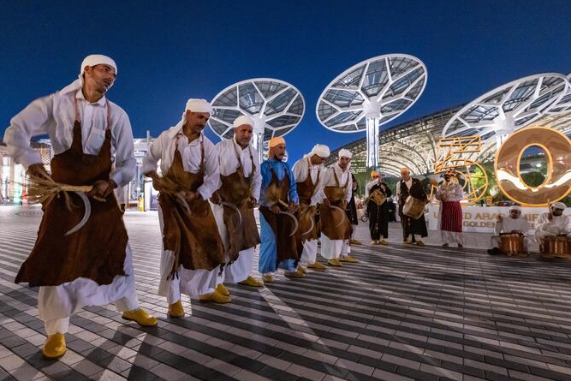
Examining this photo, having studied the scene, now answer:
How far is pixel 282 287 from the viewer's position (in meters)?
4.31

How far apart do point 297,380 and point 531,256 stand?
697 cm

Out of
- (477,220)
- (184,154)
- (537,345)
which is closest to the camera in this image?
(537,345)

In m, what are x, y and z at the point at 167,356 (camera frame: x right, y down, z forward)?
(-0.76, 1.08, 2.34)

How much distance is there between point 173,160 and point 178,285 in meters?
1.15

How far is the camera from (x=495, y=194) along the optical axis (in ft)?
92.4

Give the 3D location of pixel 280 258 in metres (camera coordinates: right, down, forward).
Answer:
(-0.06, 0.90, 4.70)

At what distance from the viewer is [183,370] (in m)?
2.16

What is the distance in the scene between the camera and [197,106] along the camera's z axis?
339 centimetres

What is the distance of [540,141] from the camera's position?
967 cm

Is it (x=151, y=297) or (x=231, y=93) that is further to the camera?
(x=231, y=93)

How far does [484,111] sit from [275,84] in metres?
25.1

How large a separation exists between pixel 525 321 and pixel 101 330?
3540 millimetres

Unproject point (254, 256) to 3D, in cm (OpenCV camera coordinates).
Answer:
(-57, 123, 660)

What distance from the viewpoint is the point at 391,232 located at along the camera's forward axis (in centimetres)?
1262

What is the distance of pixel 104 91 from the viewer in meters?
2.61

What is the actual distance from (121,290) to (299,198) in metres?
3.19

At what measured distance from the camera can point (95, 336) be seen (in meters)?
2.72

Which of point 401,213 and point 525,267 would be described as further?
point 401,213

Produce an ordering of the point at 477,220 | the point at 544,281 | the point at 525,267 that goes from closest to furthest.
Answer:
the point at 544,281
the point at 525,267
the point at 477,220

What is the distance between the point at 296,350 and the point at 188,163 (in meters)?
1.89

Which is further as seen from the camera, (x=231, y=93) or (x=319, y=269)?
(x=231, y=93)

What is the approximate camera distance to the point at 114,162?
270cm
